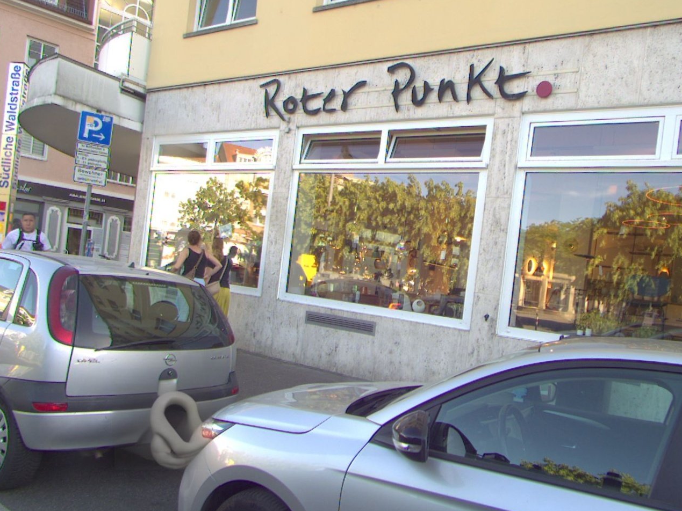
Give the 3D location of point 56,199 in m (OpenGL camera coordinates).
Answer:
(-12.72, 2.38, -25.95)

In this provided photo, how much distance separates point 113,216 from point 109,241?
116cm

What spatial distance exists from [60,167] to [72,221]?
2.42 meters

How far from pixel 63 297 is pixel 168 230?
703 centimetres

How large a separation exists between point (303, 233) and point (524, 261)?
363 centimetres

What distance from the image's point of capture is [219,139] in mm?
9656

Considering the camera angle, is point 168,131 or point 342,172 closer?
point 342,172

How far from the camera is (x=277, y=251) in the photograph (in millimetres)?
8504

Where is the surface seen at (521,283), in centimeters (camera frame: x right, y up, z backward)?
(227, -34, -644)

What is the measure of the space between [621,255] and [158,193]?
14895mm

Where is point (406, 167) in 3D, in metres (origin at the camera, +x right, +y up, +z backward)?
(0.90, 1.15, -7.19)

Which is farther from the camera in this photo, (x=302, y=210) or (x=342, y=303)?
(x=302, y=210)

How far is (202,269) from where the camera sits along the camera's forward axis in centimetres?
801

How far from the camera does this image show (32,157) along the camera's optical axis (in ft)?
84.2

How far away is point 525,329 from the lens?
6.21 metres

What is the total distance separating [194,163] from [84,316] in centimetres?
679

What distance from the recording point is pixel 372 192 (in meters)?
16.3

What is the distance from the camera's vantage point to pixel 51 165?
84.9 ft

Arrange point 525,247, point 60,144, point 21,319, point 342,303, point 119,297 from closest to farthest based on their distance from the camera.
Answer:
1. point 21,319
2. point 119,297
3. point 525,247
4. point 342,303
5. point 60,144

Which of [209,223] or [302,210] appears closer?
[302,210]

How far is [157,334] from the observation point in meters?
3.77

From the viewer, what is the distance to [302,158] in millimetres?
8467

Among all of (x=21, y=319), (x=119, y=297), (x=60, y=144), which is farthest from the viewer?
(x=60, y=144)
